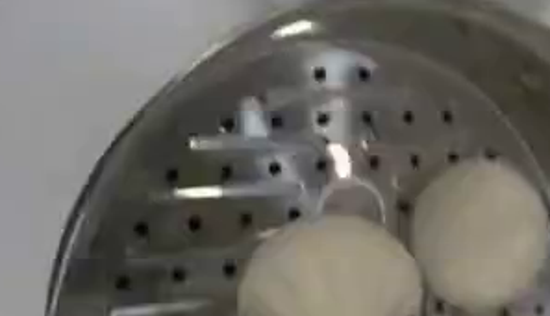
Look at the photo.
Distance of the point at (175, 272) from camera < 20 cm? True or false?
False.
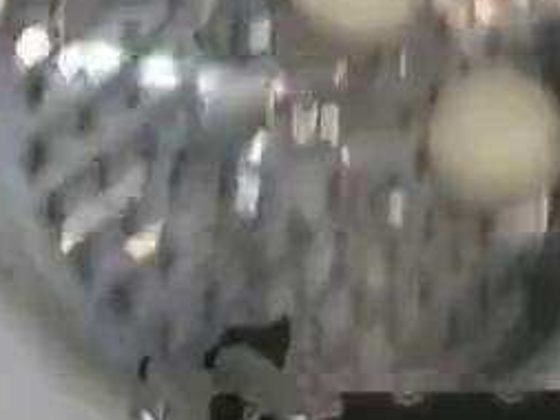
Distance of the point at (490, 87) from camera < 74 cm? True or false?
True.
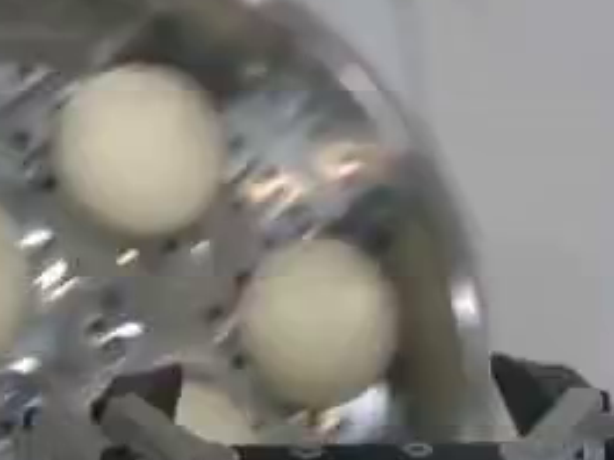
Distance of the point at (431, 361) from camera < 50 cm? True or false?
True.
